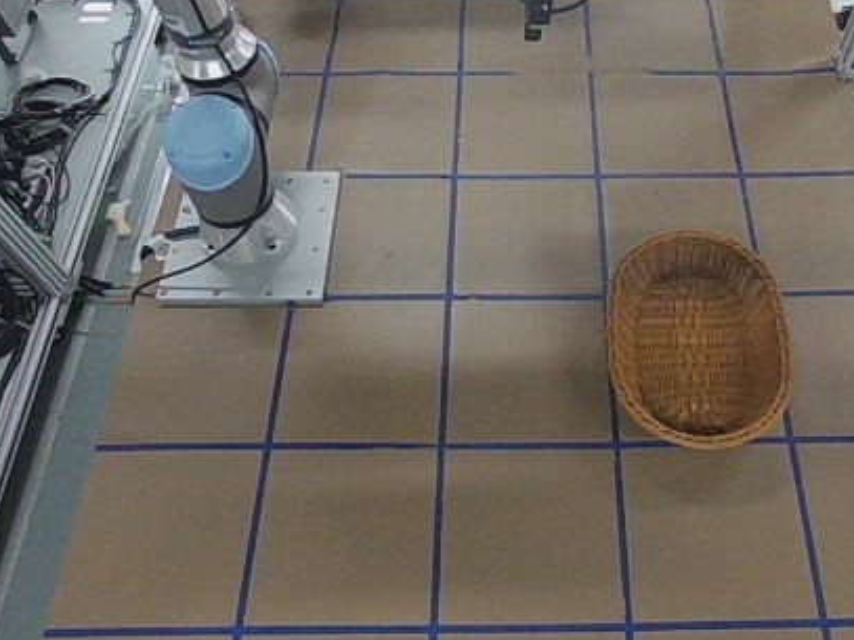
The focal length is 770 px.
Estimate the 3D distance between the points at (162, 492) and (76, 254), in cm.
130.0
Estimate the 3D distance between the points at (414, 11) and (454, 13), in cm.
7.9
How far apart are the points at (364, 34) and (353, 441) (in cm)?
83.1
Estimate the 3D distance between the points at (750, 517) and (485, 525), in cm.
34.7
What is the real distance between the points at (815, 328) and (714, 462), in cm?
27.7
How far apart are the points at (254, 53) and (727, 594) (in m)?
0.97
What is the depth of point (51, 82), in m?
2.33
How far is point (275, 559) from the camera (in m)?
0.99
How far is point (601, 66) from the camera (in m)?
1.44
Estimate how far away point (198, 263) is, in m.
1.19
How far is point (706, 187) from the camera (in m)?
1.29
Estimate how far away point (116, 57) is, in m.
2.41
